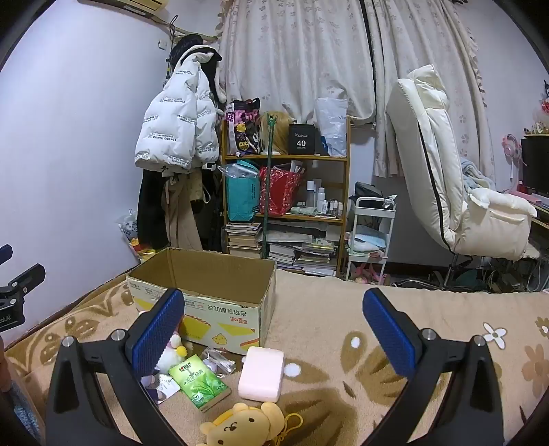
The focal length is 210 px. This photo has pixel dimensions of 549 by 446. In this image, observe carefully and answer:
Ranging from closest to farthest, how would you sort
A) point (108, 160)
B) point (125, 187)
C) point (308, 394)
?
point (308, 394), point (108, 160), point (125, 187)

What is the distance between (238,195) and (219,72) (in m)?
0.86

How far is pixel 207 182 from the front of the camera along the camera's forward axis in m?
1.26

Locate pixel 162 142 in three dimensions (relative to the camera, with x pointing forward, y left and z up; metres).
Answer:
(0.781, 0.491, 0.373)

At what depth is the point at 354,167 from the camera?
1229 millimetres

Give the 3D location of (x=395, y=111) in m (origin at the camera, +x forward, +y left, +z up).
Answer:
(0.791, -0.589, 0.568)

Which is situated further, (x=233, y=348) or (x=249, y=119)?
(x=249, y=119)

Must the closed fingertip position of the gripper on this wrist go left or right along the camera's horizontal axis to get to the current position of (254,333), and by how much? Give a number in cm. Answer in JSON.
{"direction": "left", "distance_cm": 2.9}

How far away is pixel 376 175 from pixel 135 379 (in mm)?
1296

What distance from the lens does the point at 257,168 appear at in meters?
1.12

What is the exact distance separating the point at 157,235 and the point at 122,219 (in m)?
0.27

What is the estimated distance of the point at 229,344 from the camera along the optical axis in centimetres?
29.0

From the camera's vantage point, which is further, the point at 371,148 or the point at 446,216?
the point at 371,148

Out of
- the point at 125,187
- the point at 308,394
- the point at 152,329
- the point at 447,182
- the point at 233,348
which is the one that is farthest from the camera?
the point at 125,187

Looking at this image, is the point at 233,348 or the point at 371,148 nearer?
the point at 233,348

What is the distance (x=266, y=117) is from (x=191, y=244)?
0.86 meters

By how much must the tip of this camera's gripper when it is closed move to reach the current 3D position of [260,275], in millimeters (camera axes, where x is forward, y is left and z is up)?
(270, 26, -54)

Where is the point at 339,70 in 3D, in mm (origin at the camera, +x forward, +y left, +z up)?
(937, -378, 912)

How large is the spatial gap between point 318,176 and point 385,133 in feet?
1.67

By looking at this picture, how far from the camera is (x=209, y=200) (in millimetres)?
1283

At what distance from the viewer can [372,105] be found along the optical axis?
0.96m

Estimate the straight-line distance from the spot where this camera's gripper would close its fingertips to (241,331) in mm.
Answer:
191

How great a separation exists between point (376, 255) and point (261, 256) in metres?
0.64

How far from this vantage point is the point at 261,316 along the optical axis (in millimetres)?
272

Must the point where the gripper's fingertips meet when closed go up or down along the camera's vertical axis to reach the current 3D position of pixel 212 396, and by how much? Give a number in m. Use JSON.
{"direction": "down", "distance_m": 0.175}

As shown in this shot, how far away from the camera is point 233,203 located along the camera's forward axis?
1.14 metres

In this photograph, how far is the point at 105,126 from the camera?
843mm
